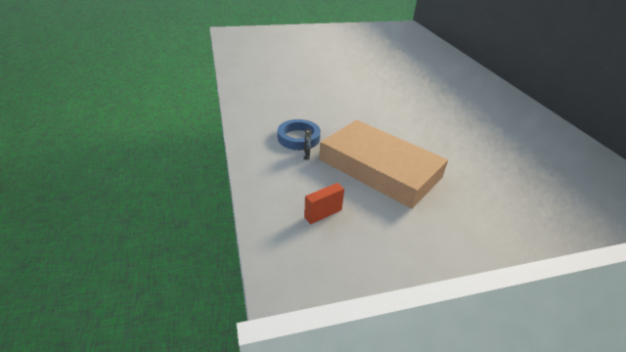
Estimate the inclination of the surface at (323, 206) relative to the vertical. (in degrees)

0

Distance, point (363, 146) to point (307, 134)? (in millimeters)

126

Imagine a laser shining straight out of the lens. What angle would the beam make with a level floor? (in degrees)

38

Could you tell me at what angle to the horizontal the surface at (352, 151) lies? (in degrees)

1

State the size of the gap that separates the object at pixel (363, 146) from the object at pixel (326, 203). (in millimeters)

93

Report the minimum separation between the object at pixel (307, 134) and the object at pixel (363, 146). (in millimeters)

22

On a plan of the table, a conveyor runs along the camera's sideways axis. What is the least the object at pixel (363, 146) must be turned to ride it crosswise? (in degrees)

51

